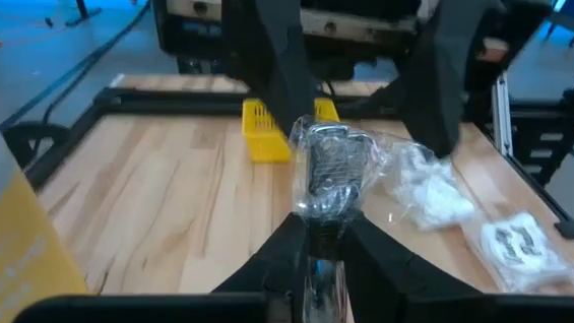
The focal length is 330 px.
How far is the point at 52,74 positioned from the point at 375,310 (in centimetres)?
339.9

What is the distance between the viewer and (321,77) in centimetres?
18.9

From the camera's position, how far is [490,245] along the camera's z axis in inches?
14.57

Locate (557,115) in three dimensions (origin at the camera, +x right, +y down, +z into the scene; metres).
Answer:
(0.544, -0.093, 0.640)

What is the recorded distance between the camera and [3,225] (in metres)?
0.192

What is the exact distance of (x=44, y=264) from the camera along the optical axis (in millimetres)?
223

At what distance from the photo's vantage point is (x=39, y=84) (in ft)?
8.542

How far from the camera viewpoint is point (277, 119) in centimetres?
12.3

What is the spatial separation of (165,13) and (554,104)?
82.0cm

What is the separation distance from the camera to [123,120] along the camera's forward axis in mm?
617

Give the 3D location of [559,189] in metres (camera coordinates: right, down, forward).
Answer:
(1.514, 0.155, 1.757)

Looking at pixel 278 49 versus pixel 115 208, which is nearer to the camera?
pixel 278 49

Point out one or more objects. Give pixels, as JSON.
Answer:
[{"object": "clear crinkly wrapper", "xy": [325, 172]}]

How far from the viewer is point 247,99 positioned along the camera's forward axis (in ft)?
2.177

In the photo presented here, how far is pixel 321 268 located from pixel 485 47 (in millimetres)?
143

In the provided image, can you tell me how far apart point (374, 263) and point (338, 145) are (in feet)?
0.113

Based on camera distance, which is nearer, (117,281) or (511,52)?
(511,52)

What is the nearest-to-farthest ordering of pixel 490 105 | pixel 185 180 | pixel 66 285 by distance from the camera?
pixel 66 285 < pixel 185 180 < pixel 490 105
